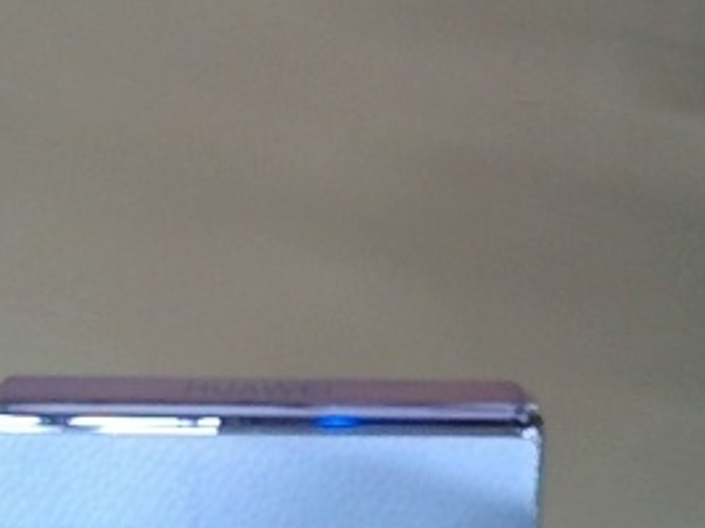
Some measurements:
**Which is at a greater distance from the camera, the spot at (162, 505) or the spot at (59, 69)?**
As for the spot at (162, 505) and the spot at (59, 69), the farther away is the spot at (59, 69).

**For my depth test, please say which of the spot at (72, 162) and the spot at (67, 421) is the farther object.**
When the spot at (72, 162) and the spot at (67, 421) are compared by camera distance, the farther is the spot at (72, 162).

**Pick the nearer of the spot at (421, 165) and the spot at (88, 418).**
Between the spot at (421, 165) and the spot at (88, 418), the one closer to the camera is the spot at (88, 418).

